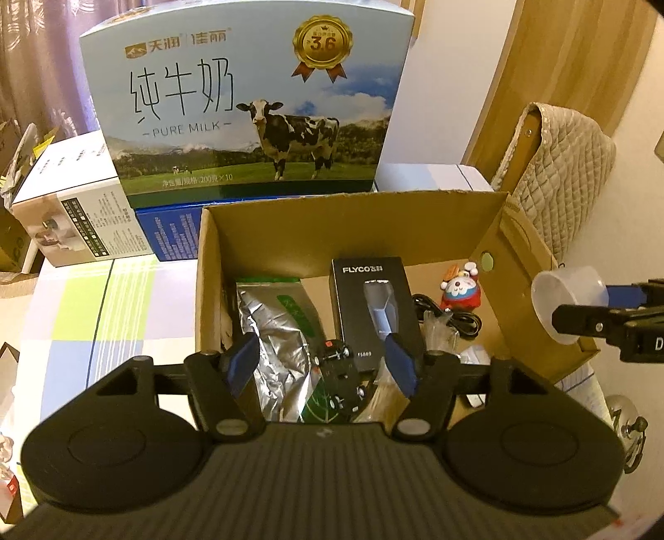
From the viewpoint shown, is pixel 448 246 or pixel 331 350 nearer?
pixel 331 350

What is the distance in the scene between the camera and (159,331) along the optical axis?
0.310 metres

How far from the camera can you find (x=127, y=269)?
1.147ft

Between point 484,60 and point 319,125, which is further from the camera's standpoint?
point 484,60

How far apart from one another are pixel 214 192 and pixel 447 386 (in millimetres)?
287

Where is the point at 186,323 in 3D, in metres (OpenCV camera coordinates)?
(-0.155, 0.068, 0.321)

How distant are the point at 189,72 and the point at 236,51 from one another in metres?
0.041

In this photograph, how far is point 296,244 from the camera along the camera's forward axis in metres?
0.312

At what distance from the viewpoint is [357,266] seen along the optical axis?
32.9cm

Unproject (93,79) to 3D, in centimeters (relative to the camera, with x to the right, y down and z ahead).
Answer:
(-19.1, -15.2, 16.9)

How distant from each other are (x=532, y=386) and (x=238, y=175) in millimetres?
289

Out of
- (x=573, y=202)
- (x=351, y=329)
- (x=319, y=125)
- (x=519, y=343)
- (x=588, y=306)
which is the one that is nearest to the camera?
(x=588, y=306)

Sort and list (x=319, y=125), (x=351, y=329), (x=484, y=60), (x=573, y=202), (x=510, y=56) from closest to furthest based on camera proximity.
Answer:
(x=319, y=125) → (x=351, y=329) → (x=510, y=56) → (x=484, y=60) → (x=573, y=202)

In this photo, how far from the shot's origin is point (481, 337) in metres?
0.342

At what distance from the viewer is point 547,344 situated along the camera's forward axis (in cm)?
26.4

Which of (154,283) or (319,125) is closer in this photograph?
(319,125)

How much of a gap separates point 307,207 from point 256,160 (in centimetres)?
6.8

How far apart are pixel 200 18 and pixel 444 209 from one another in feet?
0.967

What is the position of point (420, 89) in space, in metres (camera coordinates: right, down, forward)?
(0.249, -0.443, 0.678)

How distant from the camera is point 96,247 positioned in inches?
12.89

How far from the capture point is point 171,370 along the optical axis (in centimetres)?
8.6

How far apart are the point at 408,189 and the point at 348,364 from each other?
340 millimetres

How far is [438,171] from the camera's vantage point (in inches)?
21.29
